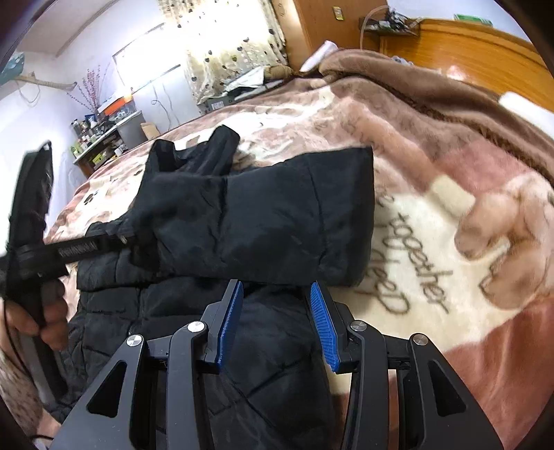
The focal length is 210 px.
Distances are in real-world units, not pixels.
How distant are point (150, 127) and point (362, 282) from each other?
2151mm

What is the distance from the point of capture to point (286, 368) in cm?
15.4

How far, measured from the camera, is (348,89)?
48.2 centimetres

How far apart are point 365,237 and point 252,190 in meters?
0.123

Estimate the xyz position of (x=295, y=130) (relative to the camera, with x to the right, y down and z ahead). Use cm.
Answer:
(5.5, -27.4, 53.1)

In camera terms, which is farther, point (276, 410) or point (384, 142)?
point (384, 142)

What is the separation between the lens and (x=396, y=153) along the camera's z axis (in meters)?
0.312

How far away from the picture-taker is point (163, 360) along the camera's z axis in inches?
2.37

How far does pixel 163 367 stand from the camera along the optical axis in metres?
0.061

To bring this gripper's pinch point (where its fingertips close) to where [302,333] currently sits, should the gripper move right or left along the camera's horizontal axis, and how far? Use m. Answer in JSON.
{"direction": "right", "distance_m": 0.024}

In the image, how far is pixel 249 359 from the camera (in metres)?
0.172

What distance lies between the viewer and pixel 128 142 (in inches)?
54.39

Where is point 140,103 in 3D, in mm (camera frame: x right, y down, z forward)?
(-1293, -1233, 1468)

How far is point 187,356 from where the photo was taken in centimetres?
5.9

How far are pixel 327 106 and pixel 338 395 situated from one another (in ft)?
2.297

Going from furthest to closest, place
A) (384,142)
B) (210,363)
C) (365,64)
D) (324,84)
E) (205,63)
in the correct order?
1. (205,63)
2. (324,84)
3. (365,64)
4. (384,142)
5. (210,363)

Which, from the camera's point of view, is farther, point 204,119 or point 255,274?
point 204,119

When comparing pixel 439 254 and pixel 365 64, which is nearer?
pixel 439 254

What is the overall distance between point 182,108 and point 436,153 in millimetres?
2036

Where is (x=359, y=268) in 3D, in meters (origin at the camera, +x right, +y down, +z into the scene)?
(0.079, 0.034, 0.188)

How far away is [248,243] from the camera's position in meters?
0.201

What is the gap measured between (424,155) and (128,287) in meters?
0.530

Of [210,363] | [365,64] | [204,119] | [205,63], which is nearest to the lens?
[210,363]

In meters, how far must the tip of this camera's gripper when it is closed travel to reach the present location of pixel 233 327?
0.046

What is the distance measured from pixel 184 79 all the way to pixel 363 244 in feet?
6.657

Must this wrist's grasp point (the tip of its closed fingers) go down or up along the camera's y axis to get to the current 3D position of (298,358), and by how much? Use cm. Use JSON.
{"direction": "down", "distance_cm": 7.1}

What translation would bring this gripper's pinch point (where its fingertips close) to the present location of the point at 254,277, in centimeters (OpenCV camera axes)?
(-2.2, 0.8, 7.7)
